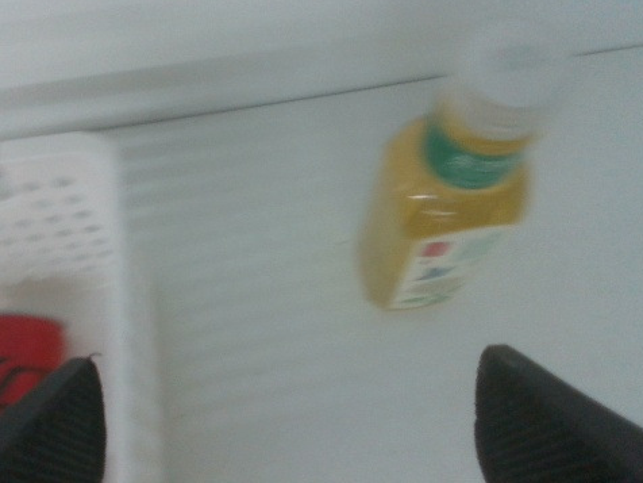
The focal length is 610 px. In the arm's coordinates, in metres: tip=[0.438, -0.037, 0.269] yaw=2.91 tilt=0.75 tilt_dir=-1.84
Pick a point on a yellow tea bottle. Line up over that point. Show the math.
Yellow tea bottle: at (453, 199)
Spot straight below the gripper: (270, 456)
Error right in the image ≈ 0.077 m
Error up in the image ≈ 0.095 m
Image right, in the arm's axes = (cos(yaw), sin(yaw)) = (cos(2.91), sin(2.91)) = (-0.973, 0.230)
Image up, in the arm's axes = (-sin(yaw), cos(yaw)) = (-0.230, -0.973)
Move = error right × image right + error up × image up = 0.077 × (-0.973, 0.230) + 0.095 × (-0.230, -0.973) = (-0.097, -0.075) m
New position = tip + move = (0.438, -0.037) + (-0.097, -0.075) = (0.341, -0.112) m
Length of the move = √((-0.097)² + (-0.075)²) = 0.123 m
Lined up to begin with (within 0.02 m)? 0.123 ≥ 0.02, so no
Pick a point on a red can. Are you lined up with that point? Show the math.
Red can: at (0, 382)
Spot straight below the gripper: (270, 456)
Error right in the image ≈ -0.134 m
Error up in the image ≈ 0.035 m
Image right, in the arm's axes = (cos(yaw), sin(yaw)) = (cos(2.91), sin(2.91)) = (-0.973, 0.230)
Image up, in the arm's axes = (-sin(yaw), cos(yaw)) = (-0.230, -0.973)
Move = error right × image right + error up × image up = -0.134 × (-0.973, 0.230) + 0.035 × (-0.230, -0.973) = (0.122, -0.065) m
New position = tip + move = (0.438, -0.037) + (0.122, -0.065) = (0.560, -0.102) m
Length of the move = √(0.122² + (-0.065)²) = 0.138 m
Lined up (within 0.02 m)? 0.138 ≥ 0.02, so no
